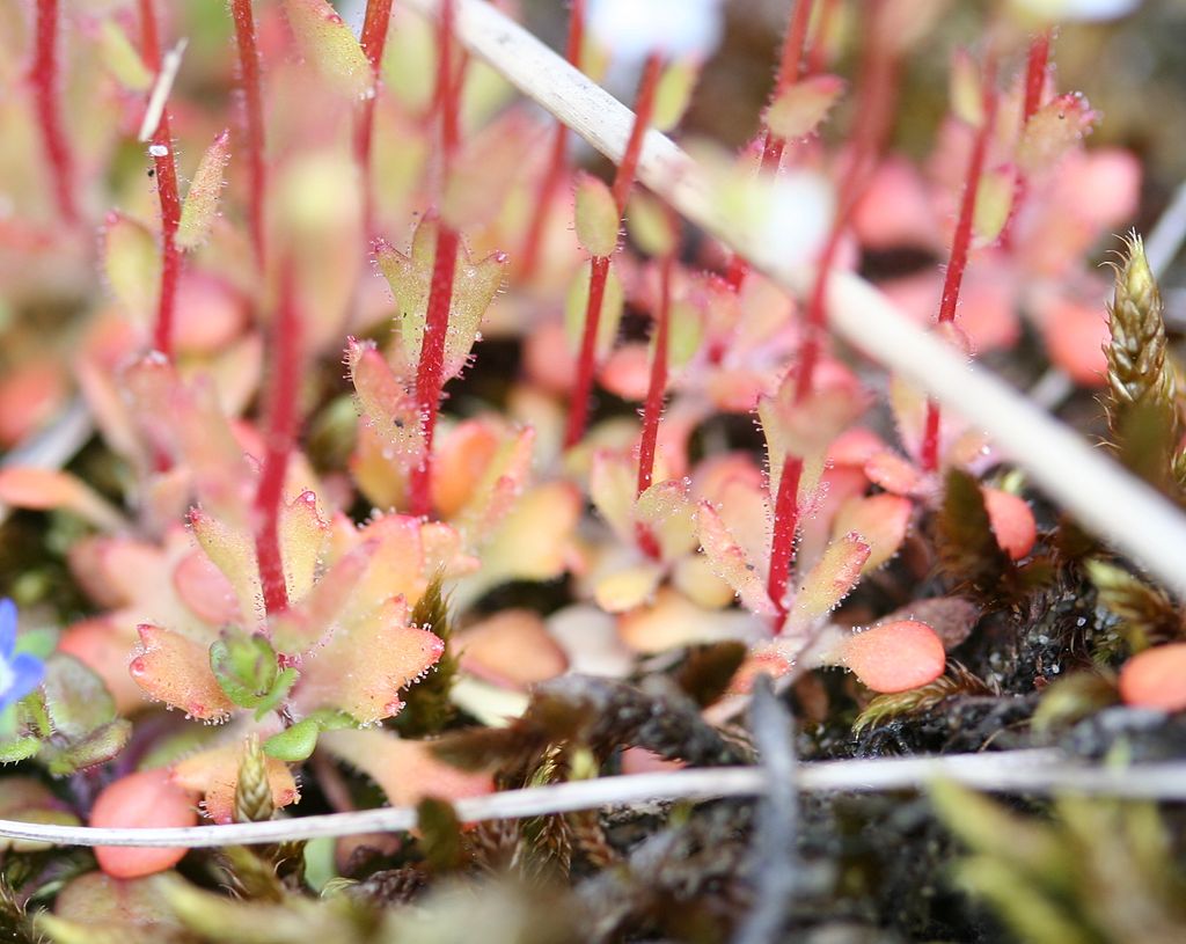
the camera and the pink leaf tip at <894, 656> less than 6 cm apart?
No.
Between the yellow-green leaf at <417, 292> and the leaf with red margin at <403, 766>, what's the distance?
The yellow-green leaf at <417, 292> and the leaf with red margin at <403, 766> are 2.4 cm apart.
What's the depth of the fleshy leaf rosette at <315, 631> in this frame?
Relative to the camera, the fleshy leaf rosette at <315, 631> sits at a depth of 8.0 cm.
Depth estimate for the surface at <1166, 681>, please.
The estimated depth of the surface at <1166, 681> from the camera is 7.5 cm.
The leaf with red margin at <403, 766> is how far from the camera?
From where the picture was taken, the leaf with red margin at <403, 766> is about 8.6 cm away.
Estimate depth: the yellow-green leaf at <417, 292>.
The yellow-green leaf at <417, 292> is at a depth of 8.6 cm.
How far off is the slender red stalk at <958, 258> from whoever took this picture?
The slender red stalk at <958, 258> appears at a camera distance of 8.9 cm.
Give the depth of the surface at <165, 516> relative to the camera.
The estimated depth of the surface at <165, 516> from the camera is 9.8 cm.
